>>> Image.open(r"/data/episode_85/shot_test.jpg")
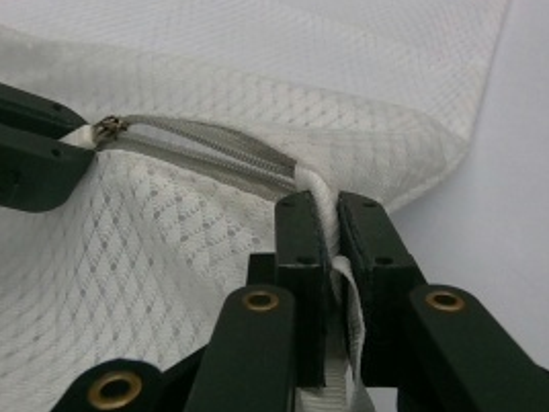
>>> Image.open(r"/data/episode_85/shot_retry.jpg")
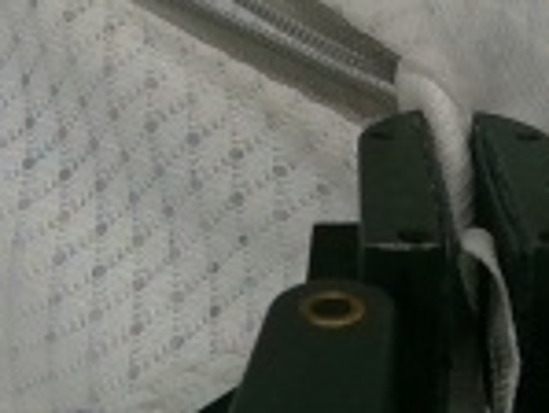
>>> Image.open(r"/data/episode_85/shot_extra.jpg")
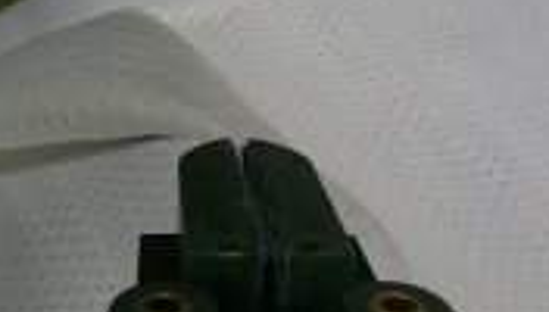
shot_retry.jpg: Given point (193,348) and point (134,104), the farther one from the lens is point (134,104).
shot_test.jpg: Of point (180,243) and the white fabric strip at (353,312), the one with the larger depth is point (180,243).
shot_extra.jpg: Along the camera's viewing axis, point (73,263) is 260 mm out.
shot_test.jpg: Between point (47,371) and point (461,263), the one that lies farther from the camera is point (461,263).
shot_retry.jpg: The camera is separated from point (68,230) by 156 mm.
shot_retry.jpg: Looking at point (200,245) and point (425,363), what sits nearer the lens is point (425,363).
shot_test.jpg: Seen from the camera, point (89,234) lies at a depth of 136 mm.
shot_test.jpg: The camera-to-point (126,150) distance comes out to 124 mm.
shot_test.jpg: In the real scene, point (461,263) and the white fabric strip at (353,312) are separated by 120 mm, point to point.
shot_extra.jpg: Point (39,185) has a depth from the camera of 277 mm.
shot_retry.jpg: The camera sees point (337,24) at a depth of 167 mm.
